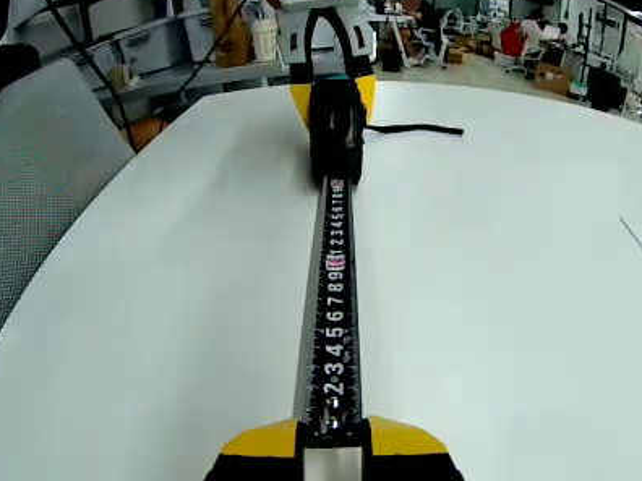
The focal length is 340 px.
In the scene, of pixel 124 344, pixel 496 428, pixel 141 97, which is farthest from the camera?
pixel 141 97

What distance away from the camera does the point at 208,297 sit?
0.679 feet

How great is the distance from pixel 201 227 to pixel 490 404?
0.236 m

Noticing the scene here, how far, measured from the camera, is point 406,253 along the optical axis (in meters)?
0.226

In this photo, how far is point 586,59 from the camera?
10.281 feet

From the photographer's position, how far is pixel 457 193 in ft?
0.921

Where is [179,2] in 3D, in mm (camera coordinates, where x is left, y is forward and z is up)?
(1217, 2195, 2018)

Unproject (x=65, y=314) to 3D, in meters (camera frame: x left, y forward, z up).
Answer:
(0.191, 0.199, -0.052)

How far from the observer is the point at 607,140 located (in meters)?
0.409

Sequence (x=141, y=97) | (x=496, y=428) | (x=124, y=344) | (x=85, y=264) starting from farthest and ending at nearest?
(x=141, y=97)
(x=85, y=264)
(x=124, y=344)
(x=496, y=428)

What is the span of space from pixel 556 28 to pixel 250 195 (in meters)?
5.494

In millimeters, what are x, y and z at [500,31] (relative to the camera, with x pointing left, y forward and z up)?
(-2743, 4120, 3356)

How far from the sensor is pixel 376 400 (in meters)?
0.148

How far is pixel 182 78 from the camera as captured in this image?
102.9 cm

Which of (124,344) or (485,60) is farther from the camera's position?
(485,60)

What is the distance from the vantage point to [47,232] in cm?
28.6

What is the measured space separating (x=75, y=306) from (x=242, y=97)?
47.2 centimetres

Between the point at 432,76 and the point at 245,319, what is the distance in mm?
4010

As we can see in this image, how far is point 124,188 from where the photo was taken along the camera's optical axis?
339 mm

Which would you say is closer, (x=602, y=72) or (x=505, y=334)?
(x=505, y=334)

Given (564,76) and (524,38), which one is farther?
(524,38)

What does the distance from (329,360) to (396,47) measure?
4.326 meters

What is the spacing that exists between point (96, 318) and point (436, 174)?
31.0 cm
